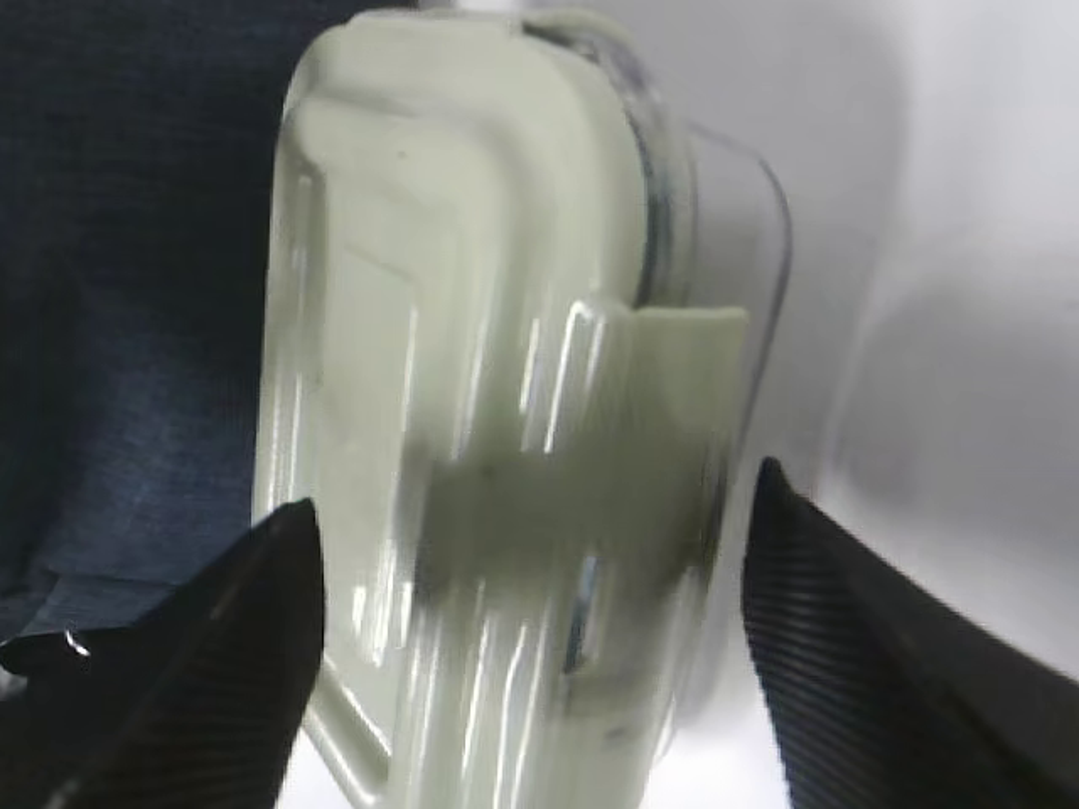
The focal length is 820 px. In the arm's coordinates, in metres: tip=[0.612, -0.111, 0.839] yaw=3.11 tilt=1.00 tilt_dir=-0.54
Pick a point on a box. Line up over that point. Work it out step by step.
Box: pixel (489, 388)
Going straight down, the gripper lands at: (535, 547)
Offset right in the image ≈ 0.005 m (measured in the arm's xy plane; from this camera angle, the point appears left of the landing spot)
Offset up in the image ≈ 0.023 m
Image right, in the arm's axes = (cos(yaw), sin(yaw)) = (cos(3.11), sin(3.11)) = (-1.000, 0.032)
Image up, in the arm's axes = (-sin(yaw), cos(yaw)) = (-0.032, -1.000)
Move = offset right × image right + offset up × image up = 0.005 × (-1.000, 0.032) + 0.023 × (-0.032, -1.000) = (-0.006, -0.023) m
New position = tip + move = (0.612, -0.111) + (-0.006, -0.023) = (0.606, -0.134) m
Distance to move = √((-0.006)² + (-0.023)²) = 0.024 m
Lined up to begin with (within 0.02 m)? 0.024 ≥ 0.02, so no
